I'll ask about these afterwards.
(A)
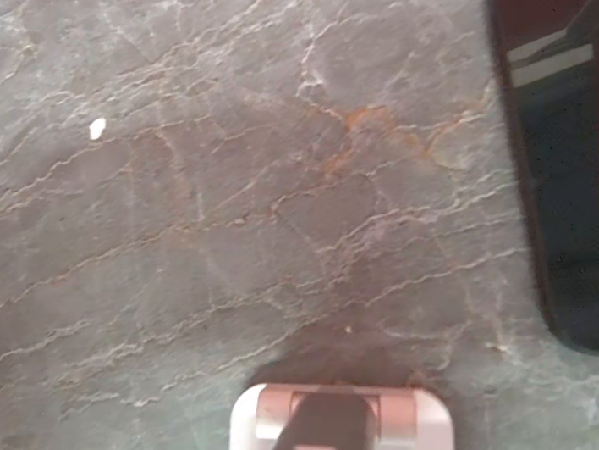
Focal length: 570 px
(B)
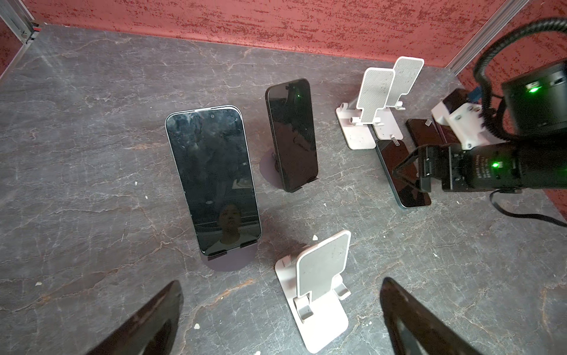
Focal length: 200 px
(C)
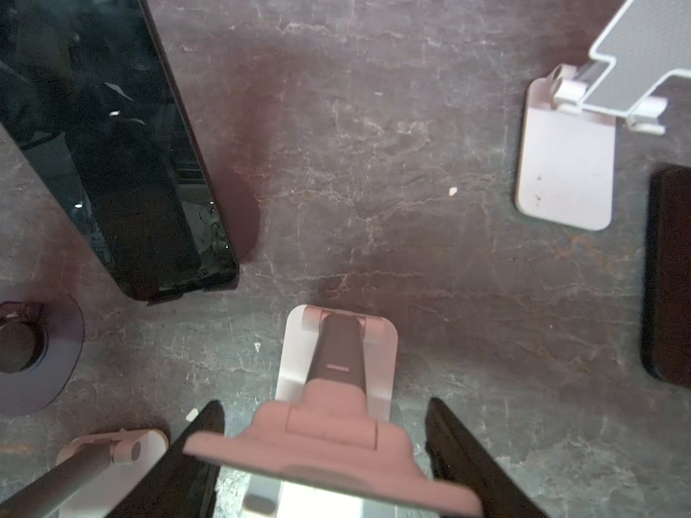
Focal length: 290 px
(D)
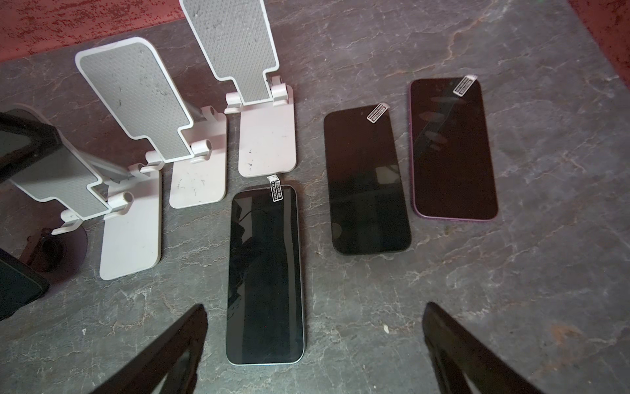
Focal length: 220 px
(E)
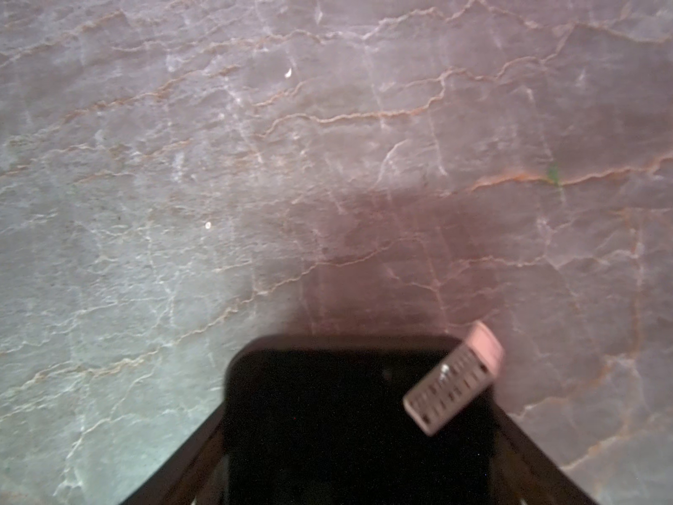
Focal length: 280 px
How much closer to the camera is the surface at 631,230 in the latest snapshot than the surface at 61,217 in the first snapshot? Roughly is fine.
11 cm.
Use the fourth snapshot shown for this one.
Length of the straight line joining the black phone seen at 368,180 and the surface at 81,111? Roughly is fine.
Approximately 42 cm.
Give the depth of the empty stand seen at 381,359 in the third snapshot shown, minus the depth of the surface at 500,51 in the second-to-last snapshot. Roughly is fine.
-8 cm.
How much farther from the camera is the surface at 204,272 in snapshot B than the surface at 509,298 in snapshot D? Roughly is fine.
9 cm.
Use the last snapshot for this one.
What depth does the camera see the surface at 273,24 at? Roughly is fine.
Approximately 11 cm.
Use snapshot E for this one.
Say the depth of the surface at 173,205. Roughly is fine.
Approximately 11 cm.
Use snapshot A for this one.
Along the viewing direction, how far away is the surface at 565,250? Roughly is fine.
Approximately 18 cm.
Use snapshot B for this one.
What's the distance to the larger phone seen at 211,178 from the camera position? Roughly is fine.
Approximately 20 cm.
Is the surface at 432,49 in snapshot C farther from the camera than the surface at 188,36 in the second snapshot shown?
No.
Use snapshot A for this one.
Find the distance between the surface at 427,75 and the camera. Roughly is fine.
Approximately 19 cm.
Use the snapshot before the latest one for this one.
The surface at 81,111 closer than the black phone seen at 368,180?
No.
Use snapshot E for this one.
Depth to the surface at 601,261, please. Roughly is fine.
Approximately 10 cm.
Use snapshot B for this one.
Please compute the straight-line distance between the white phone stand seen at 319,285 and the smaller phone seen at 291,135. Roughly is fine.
Approximately 18 cm.
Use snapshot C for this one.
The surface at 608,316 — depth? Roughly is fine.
Approximately 22 cm.
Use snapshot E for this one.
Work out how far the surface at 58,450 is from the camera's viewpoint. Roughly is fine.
Approximately 11 cm.
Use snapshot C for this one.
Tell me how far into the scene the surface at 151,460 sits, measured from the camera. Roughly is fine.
Approximately 18 cm.
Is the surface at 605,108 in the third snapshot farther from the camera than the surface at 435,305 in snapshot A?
Yes.
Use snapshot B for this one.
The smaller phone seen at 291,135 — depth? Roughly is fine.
Approximately 29 cm.
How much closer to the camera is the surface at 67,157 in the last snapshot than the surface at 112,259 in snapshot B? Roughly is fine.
14 cm.
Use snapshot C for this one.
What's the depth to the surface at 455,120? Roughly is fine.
Approximately 24 cm.
